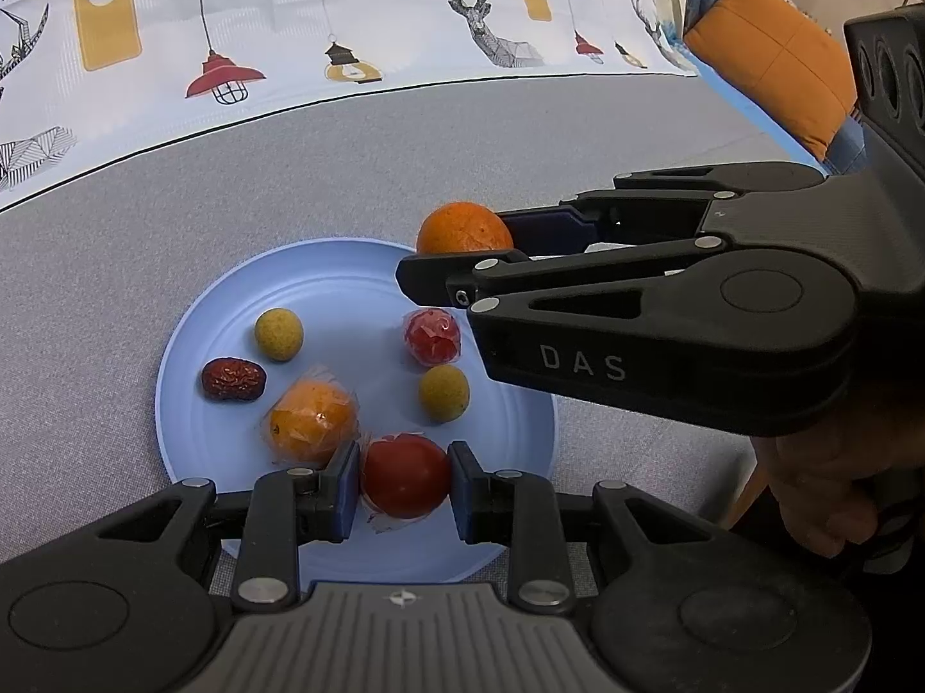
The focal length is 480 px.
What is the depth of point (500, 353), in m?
0.11
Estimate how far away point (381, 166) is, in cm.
37.3
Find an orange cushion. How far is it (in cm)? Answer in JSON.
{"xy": [774, 56], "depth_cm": 83.6}
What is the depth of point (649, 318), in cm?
8.3
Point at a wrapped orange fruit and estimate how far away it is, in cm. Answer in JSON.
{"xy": [312, 421], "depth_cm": 19.9}
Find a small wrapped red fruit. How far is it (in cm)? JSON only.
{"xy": [432, 336], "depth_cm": 25.3}
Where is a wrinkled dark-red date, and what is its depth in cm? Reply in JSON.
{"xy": [233, 380], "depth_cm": 22.2}
